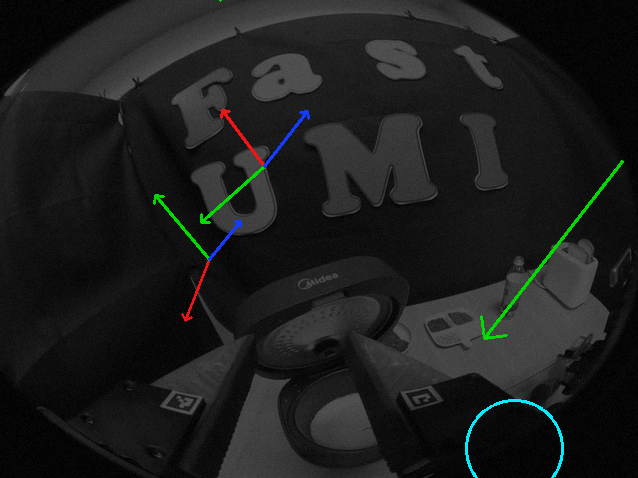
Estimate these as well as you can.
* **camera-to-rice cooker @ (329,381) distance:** 13.2 inches
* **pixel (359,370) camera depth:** 4.3 inches
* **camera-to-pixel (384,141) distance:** 23.7 inches
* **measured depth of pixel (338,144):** 24.9 inches
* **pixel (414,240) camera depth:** 27.0 inches
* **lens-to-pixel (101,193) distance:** 21.4 inches
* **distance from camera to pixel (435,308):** 25.8 inches
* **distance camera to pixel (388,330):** 12.4 inches
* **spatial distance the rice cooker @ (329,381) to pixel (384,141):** 27.2 inches
